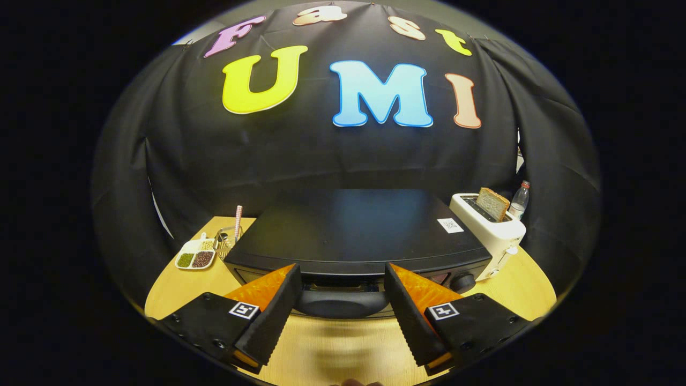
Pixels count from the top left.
Question: what's the real distance the black toaster oven at (353, 230) to pixel (271, 234)
(in centimetres) Leave out the unit.
Answer: 10.7

Question: Judge whether the black toaster oven at (353, 230) lies more than 9.8 cm away from the camera. (yes/no)
Answer: yes

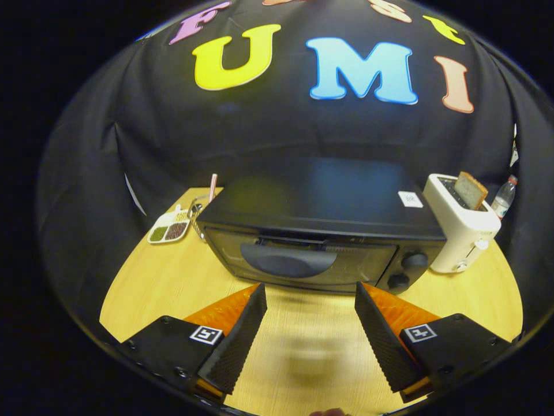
Question: what's the real distance the white pop-up toaster at (460, 231) to the black toaster oven at (319, 231)
(in centimetres) Leave out the unit.
Answer: 27.5

Question: Judge whether the black toaster oven at (319, 231) lies more than 40 cm away from the camera. (yes/no)
Answer: no

